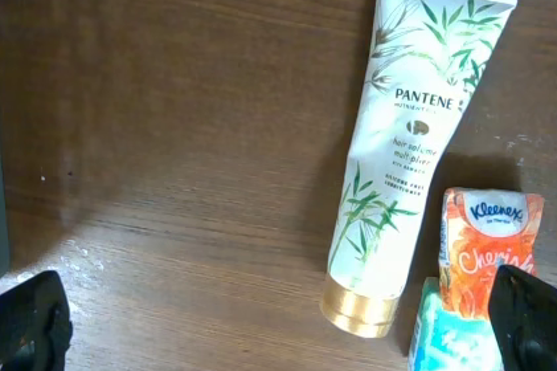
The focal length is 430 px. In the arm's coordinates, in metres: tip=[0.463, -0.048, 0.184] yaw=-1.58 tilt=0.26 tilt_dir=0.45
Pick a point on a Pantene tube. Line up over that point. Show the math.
Pantene tube: pixel (441, 17)
Going straight down, the gripper lands at: (315, 128)
Gap right in the picture ≈ 0.067 m
Gap up in the picture ≈ 0.068 m
Picture right, in the arm's axes = (cos(yaw), sin(yaw)) = (cos(-1.58), sin(-1.58)) = (-0.009, -1.000)
Picture up, in the arm's axes = (-sin(yaw), cos(yaw)) = (1.000, -0.009)
Move = gap right × picture right + gap up × picture up = 0.067 × (-0.009, -1.000) + 0.068 × (1.000, -0.009) = (0.067, -0.068) m
Target = tip + move = (0.463, -0.048) + (0.067, -0.068) = (0.530, -0.116) m
Length of the move = √(0.067² + (-0.068)²) = 0.095 m
Lined up before the move (within 0.02 m)? 0.095 ≥ 0.02, so no
